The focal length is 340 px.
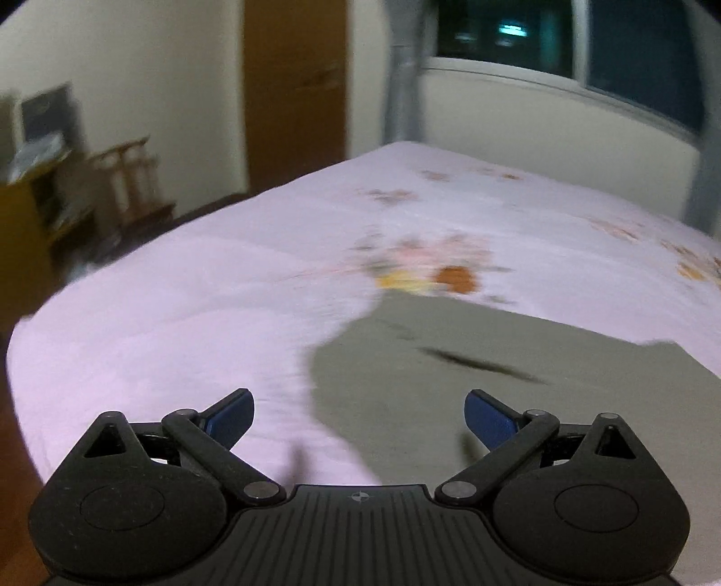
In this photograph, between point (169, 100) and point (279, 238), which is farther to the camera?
point (169, 100)

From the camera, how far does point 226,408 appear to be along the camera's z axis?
11.0 centimetres

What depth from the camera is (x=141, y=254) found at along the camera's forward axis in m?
0.396

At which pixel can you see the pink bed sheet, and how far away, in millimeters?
[203,316], 305 millimeters

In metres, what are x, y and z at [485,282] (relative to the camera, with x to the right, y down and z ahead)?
(0.148, -0.037, 0.385)

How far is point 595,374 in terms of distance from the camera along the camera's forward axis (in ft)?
0.756

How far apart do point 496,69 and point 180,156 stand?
1.817 m

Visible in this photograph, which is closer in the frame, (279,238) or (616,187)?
(279,238)

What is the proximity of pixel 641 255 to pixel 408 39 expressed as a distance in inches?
54.82

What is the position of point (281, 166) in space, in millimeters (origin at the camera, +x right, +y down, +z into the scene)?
(-506, -929, 1953)

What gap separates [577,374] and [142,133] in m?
2.049

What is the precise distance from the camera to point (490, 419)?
0.375ft

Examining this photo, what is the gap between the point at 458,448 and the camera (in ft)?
0.590

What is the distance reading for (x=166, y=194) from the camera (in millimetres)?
1663

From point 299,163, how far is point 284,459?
2000mm

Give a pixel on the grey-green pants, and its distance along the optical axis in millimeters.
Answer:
(518, 388), 213 millimeters

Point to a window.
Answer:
[609, 50]

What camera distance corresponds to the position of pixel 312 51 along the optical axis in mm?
1479

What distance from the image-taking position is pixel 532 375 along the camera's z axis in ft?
0.731

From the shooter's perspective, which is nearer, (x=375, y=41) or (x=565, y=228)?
(x=565, y=228)

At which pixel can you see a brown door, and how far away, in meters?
(295,86), 1.634 meters
